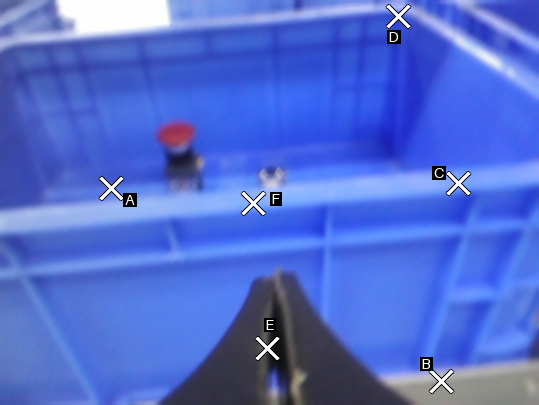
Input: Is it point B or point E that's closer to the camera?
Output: point E
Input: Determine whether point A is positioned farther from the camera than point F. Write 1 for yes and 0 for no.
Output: 1
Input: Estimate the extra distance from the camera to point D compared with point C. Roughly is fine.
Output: around 0.24 m
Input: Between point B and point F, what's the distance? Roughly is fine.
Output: around 0.17 m
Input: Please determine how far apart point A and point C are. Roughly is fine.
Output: around 0.38 m
